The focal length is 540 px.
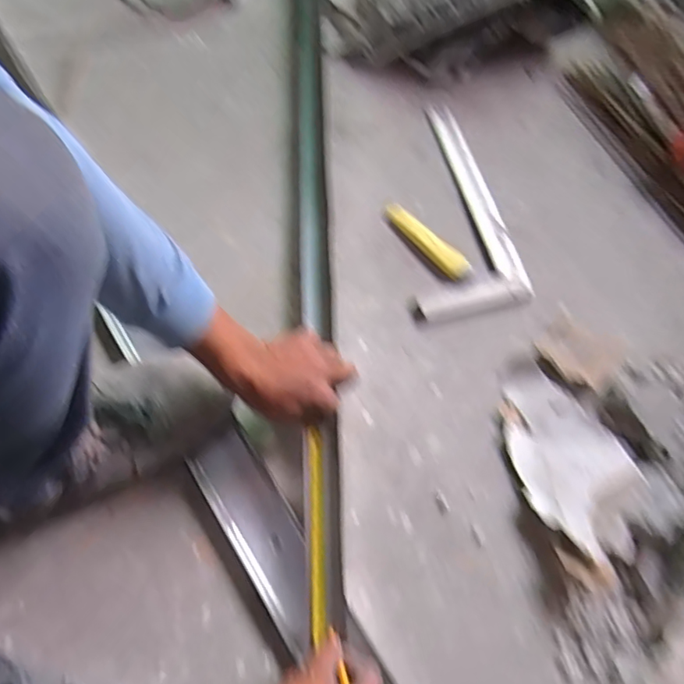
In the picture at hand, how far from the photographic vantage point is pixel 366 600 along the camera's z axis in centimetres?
60.1

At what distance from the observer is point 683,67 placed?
832 mm

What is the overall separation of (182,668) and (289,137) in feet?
2.36

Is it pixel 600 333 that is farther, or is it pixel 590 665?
pixel 600 333

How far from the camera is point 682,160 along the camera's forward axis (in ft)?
2.66

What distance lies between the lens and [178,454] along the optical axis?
2.083 feet

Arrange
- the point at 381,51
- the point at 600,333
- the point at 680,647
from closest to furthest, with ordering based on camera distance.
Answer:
1. the point at 680,647
2. the point at 600,333
3. the point at 381,51

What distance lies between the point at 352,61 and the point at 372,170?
0.22 meters

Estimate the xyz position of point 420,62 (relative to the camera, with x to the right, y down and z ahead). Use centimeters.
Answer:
(13.0, -46.0, 88.8)

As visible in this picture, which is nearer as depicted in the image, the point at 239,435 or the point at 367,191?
the point at 239,435

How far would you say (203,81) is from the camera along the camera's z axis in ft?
2.89

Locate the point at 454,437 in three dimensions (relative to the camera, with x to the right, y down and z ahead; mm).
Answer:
(143, 121, 685)

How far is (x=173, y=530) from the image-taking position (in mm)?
628

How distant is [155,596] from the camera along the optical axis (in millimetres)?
602

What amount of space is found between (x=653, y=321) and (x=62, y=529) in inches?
32.16

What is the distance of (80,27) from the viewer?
0.87 meters

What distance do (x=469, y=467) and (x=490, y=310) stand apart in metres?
0.22

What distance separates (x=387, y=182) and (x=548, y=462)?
0.46m

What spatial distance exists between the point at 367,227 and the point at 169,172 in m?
0.32

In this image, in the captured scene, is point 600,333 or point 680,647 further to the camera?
point 600,333

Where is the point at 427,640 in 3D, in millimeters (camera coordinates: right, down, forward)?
(93, 326, 588)

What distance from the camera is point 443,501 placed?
2.132ft

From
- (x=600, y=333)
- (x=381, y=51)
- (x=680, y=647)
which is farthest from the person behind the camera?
(x=381, y=51)
